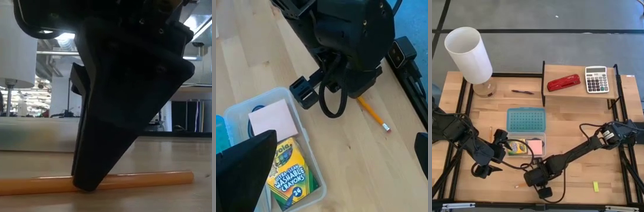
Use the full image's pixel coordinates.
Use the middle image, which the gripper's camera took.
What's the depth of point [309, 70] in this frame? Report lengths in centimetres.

41.4 centimetres.

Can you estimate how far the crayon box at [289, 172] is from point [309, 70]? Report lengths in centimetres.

21.2 centimetres.

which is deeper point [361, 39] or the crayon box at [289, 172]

The crayon box at [289, 172].

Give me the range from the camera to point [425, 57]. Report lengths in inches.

48.1 inches.

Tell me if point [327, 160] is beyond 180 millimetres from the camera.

Yes.

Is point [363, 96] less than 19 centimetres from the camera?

No.

